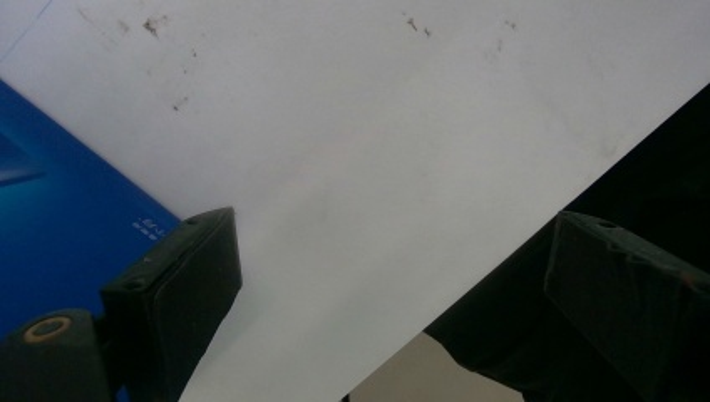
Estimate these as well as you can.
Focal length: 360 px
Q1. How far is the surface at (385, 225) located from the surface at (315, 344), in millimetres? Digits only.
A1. 103

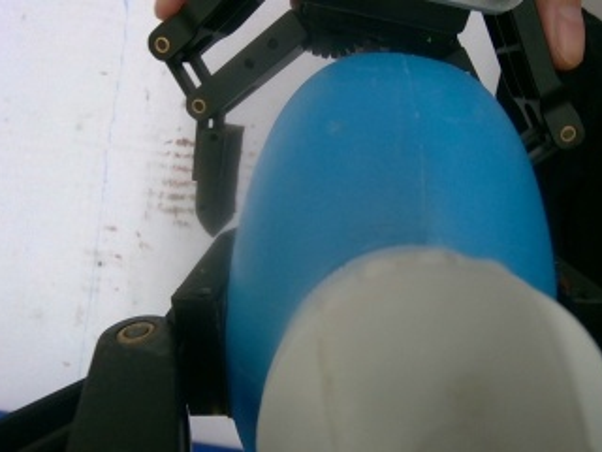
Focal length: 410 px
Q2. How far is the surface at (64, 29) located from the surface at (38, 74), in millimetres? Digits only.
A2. 42

